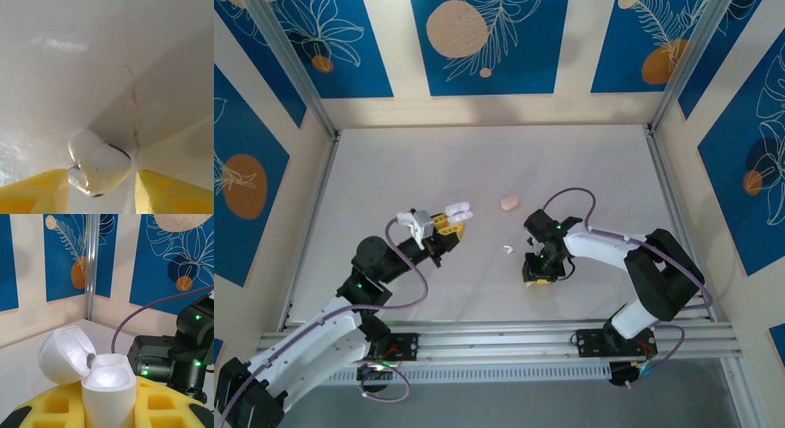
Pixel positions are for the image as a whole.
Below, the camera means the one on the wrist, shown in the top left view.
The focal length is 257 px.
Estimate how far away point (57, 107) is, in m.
0.091
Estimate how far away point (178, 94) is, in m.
0.073
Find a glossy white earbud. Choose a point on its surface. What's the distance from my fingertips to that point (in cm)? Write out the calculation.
Where the fingertips would meet: at (101, 181), depth ~ 9.4 cm
Glossy white earbud: at (98, 169), depth ~ 8.8 cm
Ahead = object depth - fingertip depth = 8.8 - 9.4 = -0.6 cm
Right of the fingertips ~ -0.1 cm
Down from the fingertips ~ -0.6 cm
Distance = sqrt(ahead**2 + right**2 + down**2) = sqrt((-0.6)**2 + (-0.1)**2 + (-0.6)**2) = 0.9 cm
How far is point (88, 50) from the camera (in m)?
0.075
